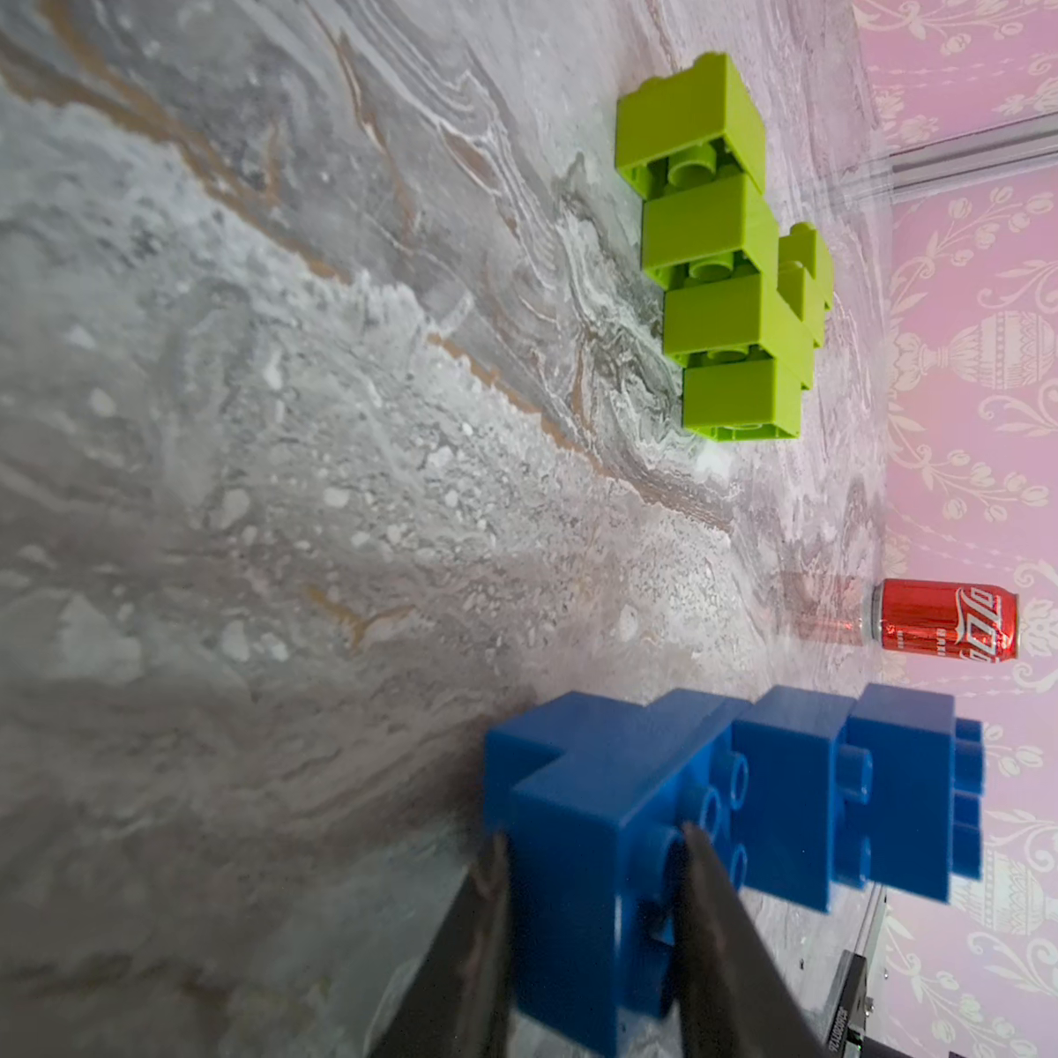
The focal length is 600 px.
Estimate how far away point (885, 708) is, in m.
0.133
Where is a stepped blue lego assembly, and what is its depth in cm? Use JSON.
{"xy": [829, 787], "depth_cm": 11.2}
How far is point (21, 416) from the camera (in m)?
0.063
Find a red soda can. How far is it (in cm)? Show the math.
Position in the image: (947, 619)
Edge pixels: (939, 655), (948, 582)
Size in pixels = sqrt((948 - 939)^2 + (655 - 582)^2) = 74 px
Physical size ≈ 6.3 cm
Depth = focal length * physical size / size in pixels = 600 * 6.3 / 74 = 51.1 cm
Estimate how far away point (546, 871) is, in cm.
8.6
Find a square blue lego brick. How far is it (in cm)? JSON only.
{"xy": [646, 769], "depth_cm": 9.7}
